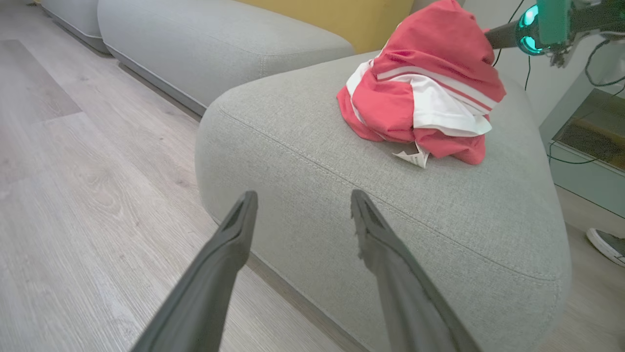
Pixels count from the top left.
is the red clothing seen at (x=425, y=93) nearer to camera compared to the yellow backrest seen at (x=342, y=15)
Yes.

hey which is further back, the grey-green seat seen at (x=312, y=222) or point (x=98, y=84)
point (x=98, y=84)

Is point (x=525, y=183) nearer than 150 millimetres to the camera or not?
No.

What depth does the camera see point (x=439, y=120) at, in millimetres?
273

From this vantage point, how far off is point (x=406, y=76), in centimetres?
30.0

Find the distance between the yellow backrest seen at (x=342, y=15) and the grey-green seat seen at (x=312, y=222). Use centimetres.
100.4

